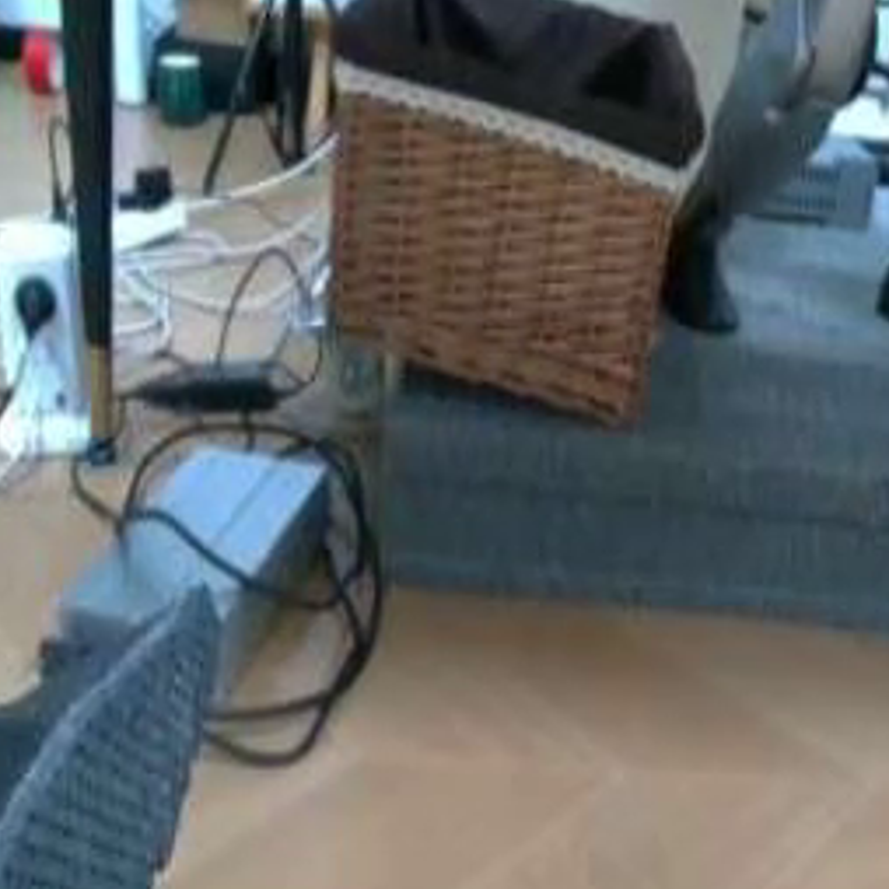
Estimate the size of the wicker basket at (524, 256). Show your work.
True span ≈ 28.6 cm
Opposite edges: (334, 199), (656, 296)
Apparent span = √((656 - 334)² + (296 - 199)²) = 336 px
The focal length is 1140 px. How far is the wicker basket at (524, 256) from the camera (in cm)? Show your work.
Depth = focal length · true span / apparent span = 1140 · 28.6 / 336 = 97.0 cm
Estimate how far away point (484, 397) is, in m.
1.046
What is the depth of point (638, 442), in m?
1.022
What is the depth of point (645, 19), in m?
1.330
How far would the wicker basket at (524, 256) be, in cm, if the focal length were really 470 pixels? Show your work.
Depth = focal length · true span / apparent span = 470 · 28.6 / 336 = 40.0 cm
